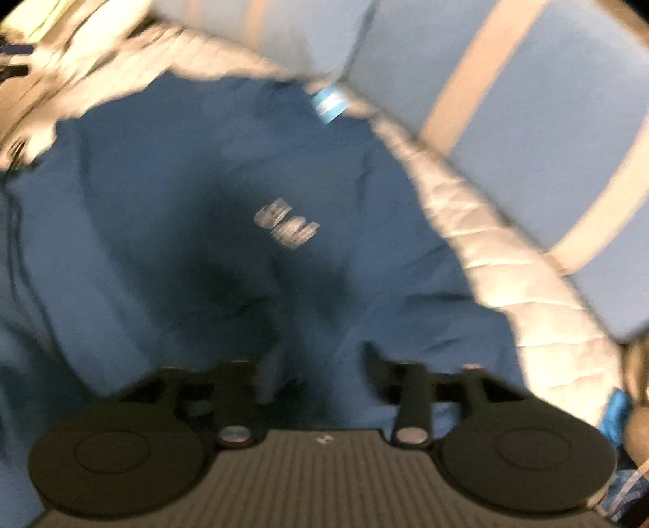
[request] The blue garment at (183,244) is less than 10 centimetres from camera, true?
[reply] No.
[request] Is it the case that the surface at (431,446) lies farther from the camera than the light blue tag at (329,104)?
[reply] No.
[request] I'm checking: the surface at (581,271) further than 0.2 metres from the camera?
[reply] Yes.
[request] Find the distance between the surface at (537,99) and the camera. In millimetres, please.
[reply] 228 millimetres.
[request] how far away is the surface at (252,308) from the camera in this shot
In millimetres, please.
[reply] 209 millimetres.
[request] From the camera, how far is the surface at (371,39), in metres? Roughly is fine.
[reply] 0.32 metres.
